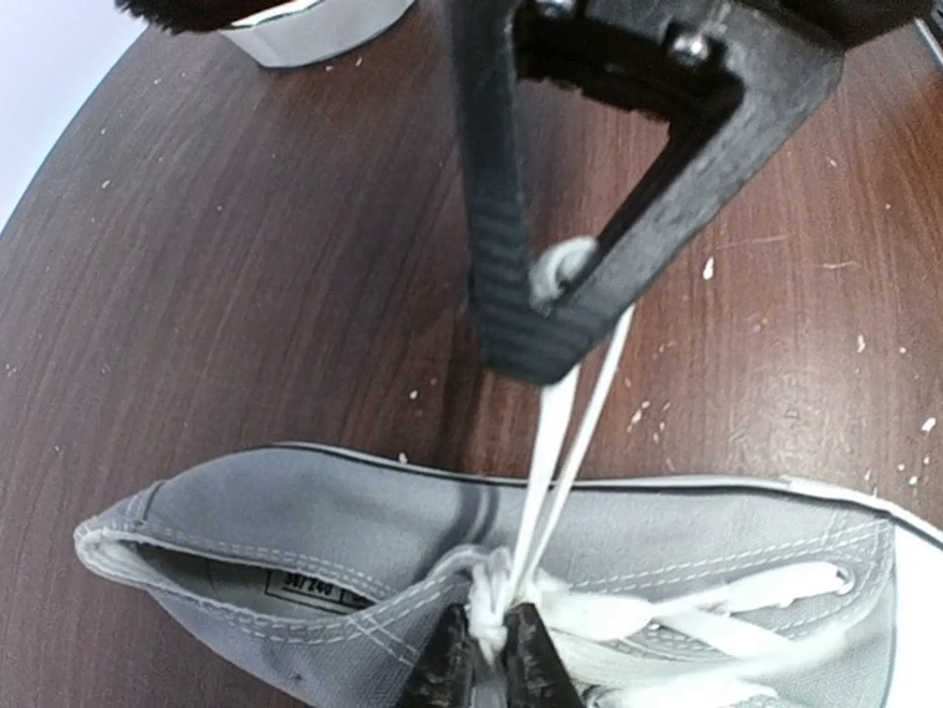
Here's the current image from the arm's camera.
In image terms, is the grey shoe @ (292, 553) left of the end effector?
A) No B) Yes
B
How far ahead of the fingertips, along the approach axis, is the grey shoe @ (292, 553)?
0.7in
